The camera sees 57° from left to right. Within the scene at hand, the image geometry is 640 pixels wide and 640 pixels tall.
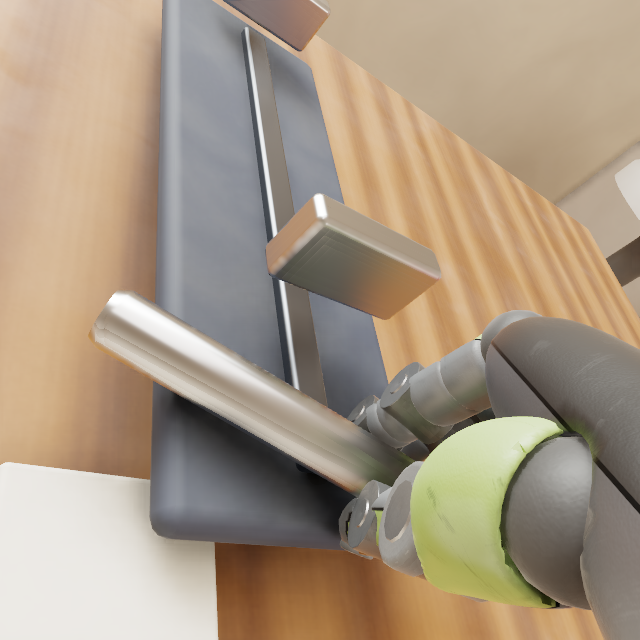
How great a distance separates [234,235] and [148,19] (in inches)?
7.49

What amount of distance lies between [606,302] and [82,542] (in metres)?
0.607

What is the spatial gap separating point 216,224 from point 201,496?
10.6cm

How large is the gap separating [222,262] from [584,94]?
2.340 m

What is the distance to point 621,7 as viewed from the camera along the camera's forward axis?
6.244 feet

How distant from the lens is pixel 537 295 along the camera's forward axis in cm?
49.8

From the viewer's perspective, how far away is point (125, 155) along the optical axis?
257 millimetres

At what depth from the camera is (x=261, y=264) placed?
0.224m

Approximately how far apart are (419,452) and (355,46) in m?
1.921

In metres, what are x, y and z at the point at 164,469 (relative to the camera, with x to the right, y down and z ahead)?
(-0.041, 0.039, 0.154)

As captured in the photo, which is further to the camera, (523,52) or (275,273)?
(523,52)

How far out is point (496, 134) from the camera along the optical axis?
224.8 centimetres

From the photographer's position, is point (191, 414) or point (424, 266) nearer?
point (191, 414)

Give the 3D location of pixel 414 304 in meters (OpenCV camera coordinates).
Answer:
(0.057, -0.009, 0.350)

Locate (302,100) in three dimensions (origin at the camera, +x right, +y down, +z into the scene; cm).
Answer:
(-1.0, -12.4, 33.1)

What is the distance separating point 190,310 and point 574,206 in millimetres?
2655

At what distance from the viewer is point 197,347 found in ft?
0.506

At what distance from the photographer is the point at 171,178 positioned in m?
0.221

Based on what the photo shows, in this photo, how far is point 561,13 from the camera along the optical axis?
189.0cm

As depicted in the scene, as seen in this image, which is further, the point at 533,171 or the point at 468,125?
the point at 533,171

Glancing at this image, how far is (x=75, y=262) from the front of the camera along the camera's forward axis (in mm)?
208

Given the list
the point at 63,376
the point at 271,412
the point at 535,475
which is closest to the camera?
the point at 535,475

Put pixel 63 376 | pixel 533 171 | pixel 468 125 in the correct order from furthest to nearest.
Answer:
1. pixel 533 171
2. pixel 468 125
3. pixel 63 376
